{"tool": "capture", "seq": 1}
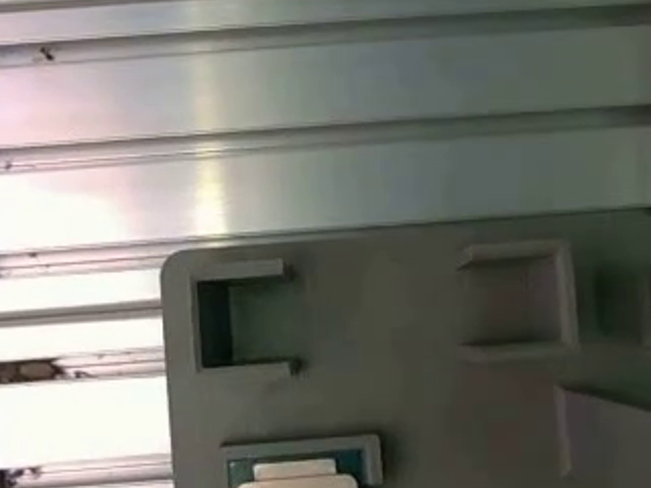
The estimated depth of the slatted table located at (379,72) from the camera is 30.9 cm.
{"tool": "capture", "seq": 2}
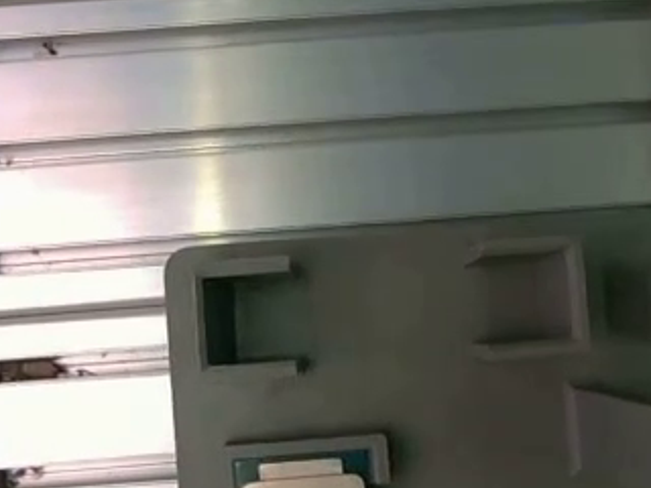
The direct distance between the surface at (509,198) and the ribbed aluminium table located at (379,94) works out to 6.2 cm.
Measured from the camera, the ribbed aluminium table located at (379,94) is 30.4 cm away.
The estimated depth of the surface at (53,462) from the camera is 29.6 cm.
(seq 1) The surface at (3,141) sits 31.0 cm from the camera.
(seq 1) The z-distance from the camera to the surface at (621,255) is 29.6 cm.
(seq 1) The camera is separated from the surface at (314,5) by 31.3 cm.
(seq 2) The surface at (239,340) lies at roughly 29.1 cm from the camera.
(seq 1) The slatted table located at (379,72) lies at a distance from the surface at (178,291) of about 11.2 cm.
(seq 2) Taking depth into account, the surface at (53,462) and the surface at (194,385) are 6.1 cm apart.
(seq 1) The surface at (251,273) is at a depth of 25.9 cm.
